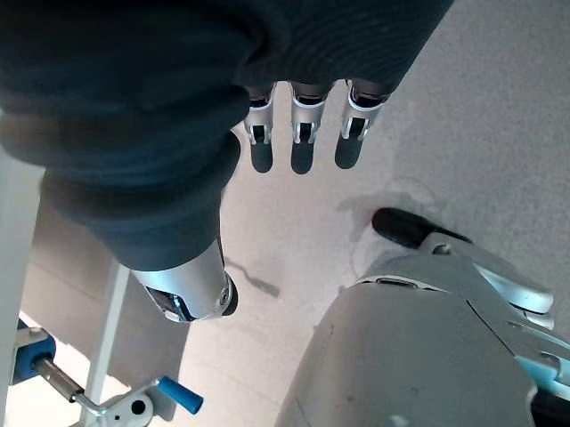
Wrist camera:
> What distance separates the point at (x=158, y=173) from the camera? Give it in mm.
66 mm.
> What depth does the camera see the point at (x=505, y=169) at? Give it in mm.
Roughly 557 mm.
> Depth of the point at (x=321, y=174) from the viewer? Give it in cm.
That's 69.0 cm.
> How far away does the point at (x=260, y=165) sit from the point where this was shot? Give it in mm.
It's about 203 mm away.
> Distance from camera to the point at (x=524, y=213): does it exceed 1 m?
no
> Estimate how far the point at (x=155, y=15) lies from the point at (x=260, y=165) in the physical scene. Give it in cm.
Estimated: 15.6 cm.
